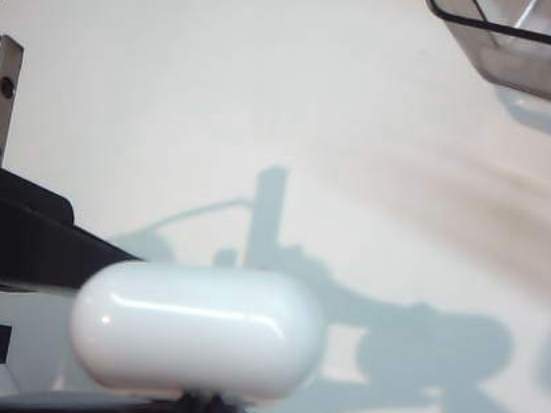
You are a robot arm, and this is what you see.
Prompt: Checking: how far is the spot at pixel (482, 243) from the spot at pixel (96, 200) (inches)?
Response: 10.4

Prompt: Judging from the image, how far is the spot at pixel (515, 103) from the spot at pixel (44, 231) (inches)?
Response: 8.2

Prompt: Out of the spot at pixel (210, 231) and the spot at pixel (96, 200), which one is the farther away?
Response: spot at pixel (96, 200)

